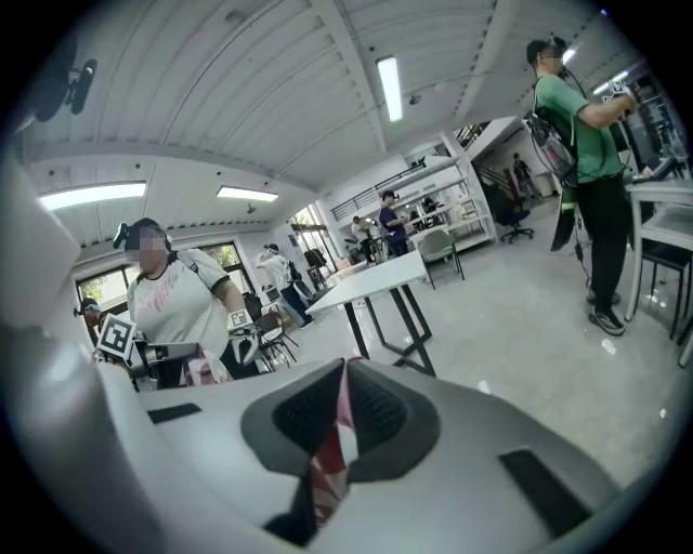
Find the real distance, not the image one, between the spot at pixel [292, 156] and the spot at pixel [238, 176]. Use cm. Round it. about 98 cm
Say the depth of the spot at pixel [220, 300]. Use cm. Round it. about 64 cm
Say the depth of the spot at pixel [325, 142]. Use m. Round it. about 2.36 m
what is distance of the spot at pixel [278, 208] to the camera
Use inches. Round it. about 159 in
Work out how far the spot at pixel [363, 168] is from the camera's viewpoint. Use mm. about 3480 mm
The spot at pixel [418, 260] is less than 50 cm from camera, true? nope
